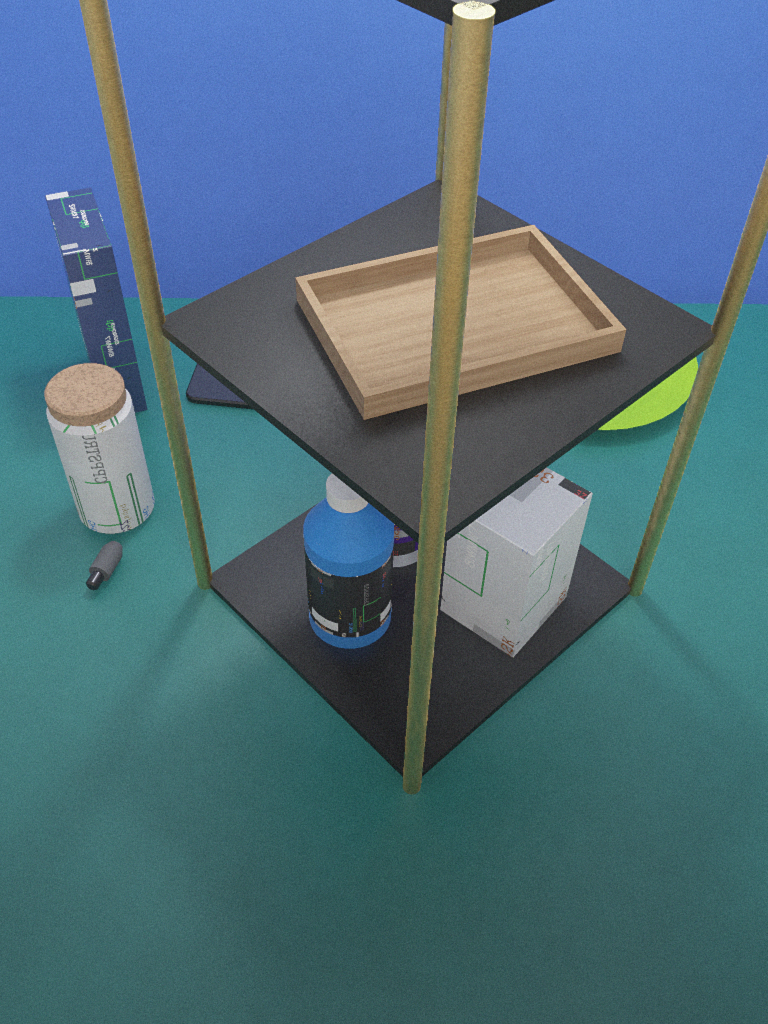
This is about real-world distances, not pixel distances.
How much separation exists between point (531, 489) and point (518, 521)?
0.107 ft

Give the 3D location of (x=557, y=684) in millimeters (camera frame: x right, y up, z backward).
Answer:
(133, -132, -767)

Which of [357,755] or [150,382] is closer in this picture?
[357,755]

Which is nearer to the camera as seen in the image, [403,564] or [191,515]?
[191,515]

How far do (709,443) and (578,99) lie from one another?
0.478 meters

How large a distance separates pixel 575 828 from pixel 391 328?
0.362 metres

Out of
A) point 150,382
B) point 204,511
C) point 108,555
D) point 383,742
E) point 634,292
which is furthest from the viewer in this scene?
point 150,382

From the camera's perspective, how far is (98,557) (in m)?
0.820

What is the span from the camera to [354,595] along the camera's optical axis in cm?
72.6

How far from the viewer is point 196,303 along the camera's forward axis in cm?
63.6

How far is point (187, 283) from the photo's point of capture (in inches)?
53.47

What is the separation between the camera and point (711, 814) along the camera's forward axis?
0.700m

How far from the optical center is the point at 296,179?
124.3 centimetres

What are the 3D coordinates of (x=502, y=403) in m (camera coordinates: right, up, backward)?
(0.068, 0.063, -0.579)

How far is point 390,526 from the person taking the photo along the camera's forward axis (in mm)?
715

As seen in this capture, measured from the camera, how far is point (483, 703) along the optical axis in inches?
29.40

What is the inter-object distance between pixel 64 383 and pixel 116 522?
13.0 centimetres
